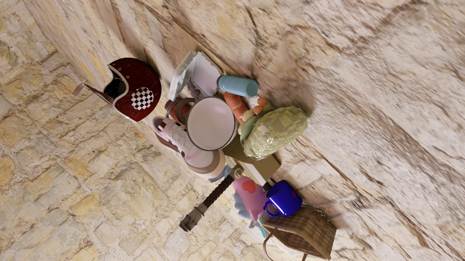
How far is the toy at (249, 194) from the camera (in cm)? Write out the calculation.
Opposite edges: (240, 166), (248, 220)
Physical span across the view ~ 18.8 cm
Apparent span = sqrt((248 - 240)**2 + (220 - 166)**2) = 55 px
Focal length ~ 330 px
Depth = focal length * physical span / apparent span = 330 * 18.8 / 55 = 112.8 cm
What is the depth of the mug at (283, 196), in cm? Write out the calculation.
Opposite edges: (267, 213), (294, 190)
Physical span across the view ~ 11.2 cm
Apparent span = sqrt((294 - 267)**2 + (213 - 190)**2) = 35 px
Depth = focal length * physical span / apparent span = 330 * 11.2 / 35 = 105.6 cm
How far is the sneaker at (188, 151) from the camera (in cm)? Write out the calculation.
Opposite edges: (152, 120), (226, 170)
Physical span across the view ~ 27.1 cm
Apparent span = sqrt((226 - 152)**2 + (170 - 120)**2) = 89 px
Depth = focal length * physical span / apparent span = 330 * 27.1 / 89 = 100.5 cm
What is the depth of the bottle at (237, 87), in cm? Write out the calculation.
Opposite edges: (216, 82), (258, 90)
Physical span across the view ~ 9.8 cm
Apparent span = sqrt((258 - 216)**2 + (90 - 82)**2) = 43 px
Depth = focal length * physical span / apparent span = 330 * 9.8 / 43 = 75.2 cm
